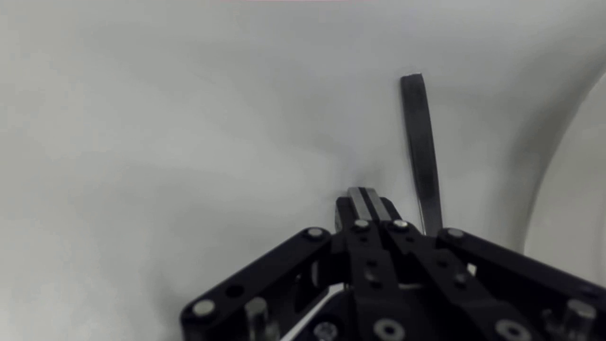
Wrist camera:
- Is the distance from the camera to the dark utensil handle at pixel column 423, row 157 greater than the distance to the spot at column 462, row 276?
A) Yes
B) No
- A)
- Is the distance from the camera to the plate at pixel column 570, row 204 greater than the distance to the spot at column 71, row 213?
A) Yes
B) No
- B)
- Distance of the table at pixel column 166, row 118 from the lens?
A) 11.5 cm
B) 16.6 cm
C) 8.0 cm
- B)
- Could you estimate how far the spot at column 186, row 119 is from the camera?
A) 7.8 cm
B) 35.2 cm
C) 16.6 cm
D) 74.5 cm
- C)
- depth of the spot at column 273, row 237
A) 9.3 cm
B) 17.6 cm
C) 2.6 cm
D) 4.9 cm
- B)
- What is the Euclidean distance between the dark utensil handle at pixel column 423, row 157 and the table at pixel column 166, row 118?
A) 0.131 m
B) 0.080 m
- A)
